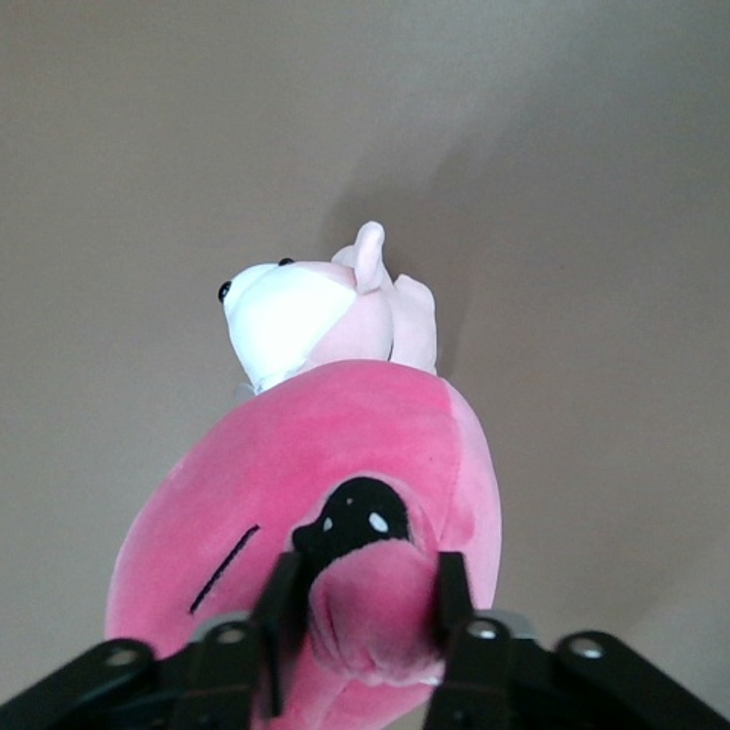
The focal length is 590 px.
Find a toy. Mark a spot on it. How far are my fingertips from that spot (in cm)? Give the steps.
Where the fingertips would meet: pixel (370, 581), depth ≈ 16.4 cm
Toy: pixel (353, 464), depth ≈ 16.3 cm
Ahead = object depth − fingertip depth = 16.3 − 16.4 = -0.1 cm
Right of the fingertips ≈ -0.5 cm
Down from the fingertips ≈ -3.3 cm
Straight-line distance = √(ahead² + right² + down²) = √((-0.1)² + (-0.5)² + (-3.3)²) = 3.3 cm
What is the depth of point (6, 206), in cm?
50.4
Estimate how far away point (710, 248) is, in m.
0.489
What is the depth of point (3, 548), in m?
0.606
